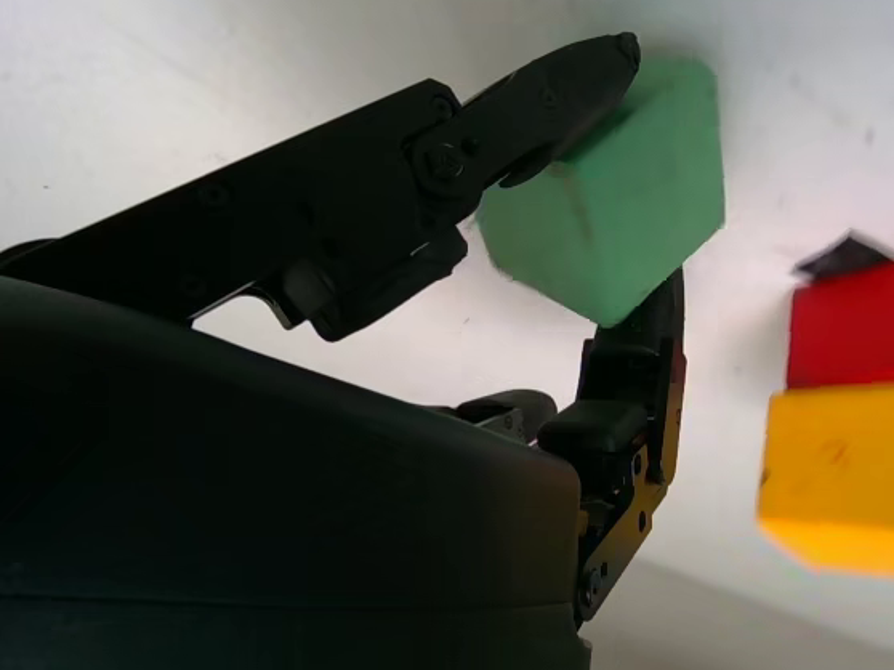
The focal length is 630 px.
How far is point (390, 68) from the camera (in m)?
0.206
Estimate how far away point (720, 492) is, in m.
0.494
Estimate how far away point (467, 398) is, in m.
0.470
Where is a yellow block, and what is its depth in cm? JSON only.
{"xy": [867, 489], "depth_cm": 18.1}
